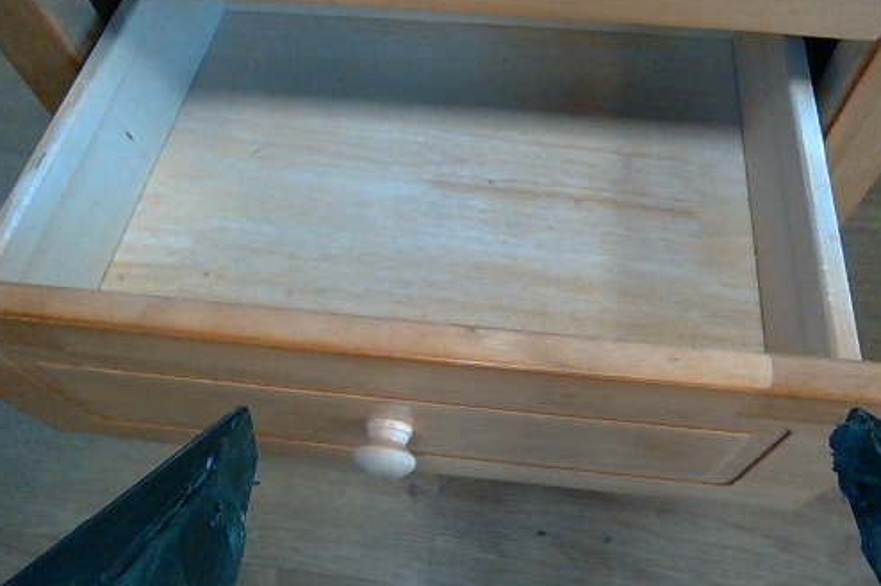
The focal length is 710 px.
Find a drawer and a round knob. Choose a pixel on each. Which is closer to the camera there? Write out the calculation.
Drawer: at (441, 348), depth ≈ 21.6 cm
Round knob: at (387, 446), depth ≈ 26.5 cm
Comparison: 21.6 < 26.5
Answer: drawer
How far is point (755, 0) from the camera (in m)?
0.275
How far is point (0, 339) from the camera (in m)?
0.245
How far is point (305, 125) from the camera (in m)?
0.408
